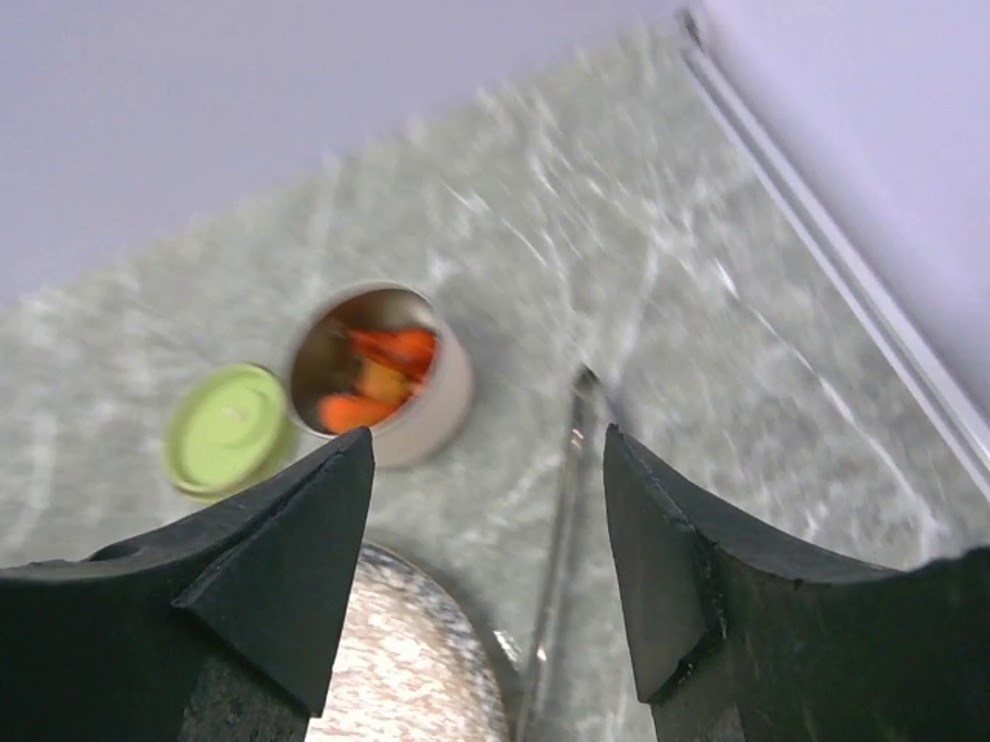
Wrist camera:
Viewed in portrait after an anticlockwise quarter-turn, does the lid lie toward the bottom or top? Answer: bottom
If I add a logo on one half, which half keeps it off the lid, left or right? Answer: right
